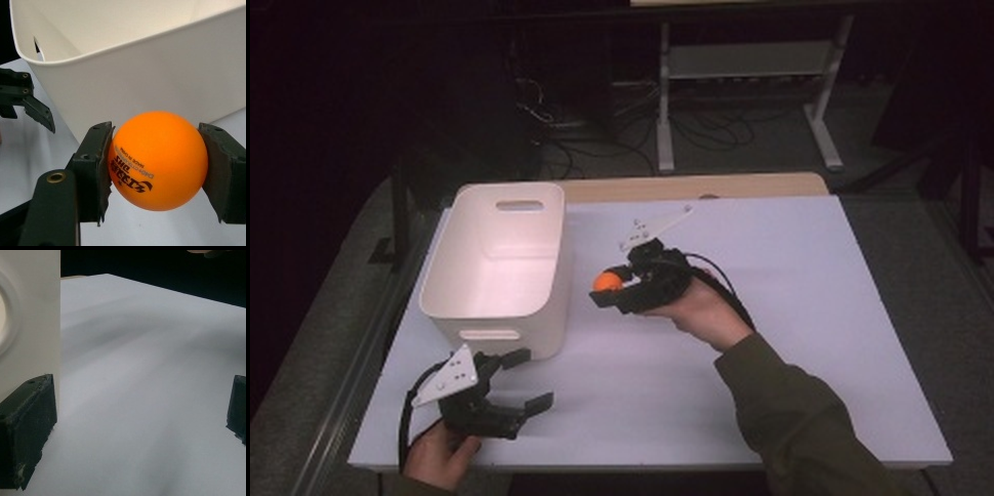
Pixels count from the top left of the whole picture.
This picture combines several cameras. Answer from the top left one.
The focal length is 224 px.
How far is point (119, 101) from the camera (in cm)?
17.6
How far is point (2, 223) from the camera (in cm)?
6.0
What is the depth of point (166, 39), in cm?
14.2
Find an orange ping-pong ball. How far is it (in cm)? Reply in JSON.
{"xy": [157, 158], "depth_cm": 6.3}
